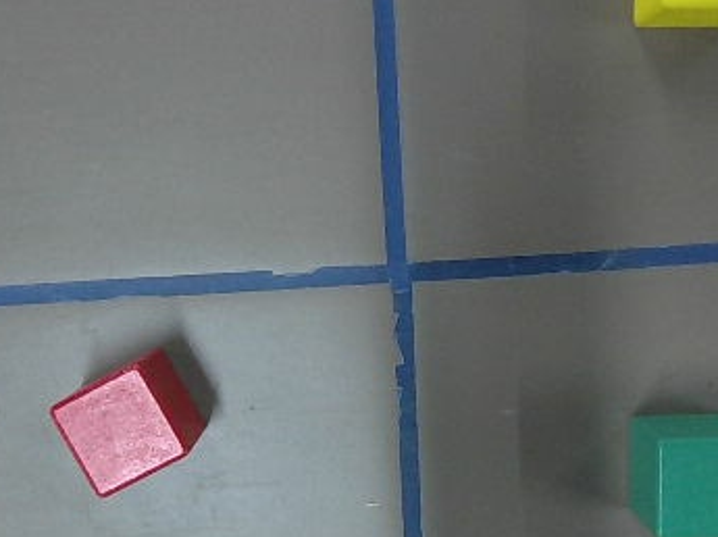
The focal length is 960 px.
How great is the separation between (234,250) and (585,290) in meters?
0.176

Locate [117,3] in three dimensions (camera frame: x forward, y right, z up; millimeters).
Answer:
(471, -115, 125)

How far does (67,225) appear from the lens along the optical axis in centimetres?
47.7

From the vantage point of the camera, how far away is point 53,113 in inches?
18.62

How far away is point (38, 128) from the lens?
47.3cm

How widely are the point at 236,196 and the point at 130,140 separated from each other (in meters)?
0.057

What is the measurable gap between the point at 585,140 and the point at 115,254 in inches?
9.34

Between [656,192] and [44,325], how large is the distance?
310 millimetres

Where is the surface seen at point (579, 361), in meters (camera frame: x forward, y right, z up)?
(0.487, 0.111, -0.047)

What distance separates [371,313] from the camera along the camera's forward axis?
483 mm

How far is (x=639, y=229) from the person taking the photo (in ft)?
1.588

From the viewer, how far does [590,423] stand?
490 mm

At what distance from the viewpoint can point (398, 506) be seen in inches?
19.29

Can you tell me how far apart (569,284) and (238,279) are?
0.541 ft

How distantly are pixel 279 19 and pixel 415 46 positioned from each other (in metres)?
0.066

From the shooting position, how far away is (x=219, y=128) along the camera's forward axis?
476mm

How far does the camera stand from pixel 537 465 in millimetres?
490

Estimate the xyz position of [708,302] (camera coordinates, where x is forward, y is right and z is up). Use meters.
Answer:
(0.487, 0.175, -0.017)
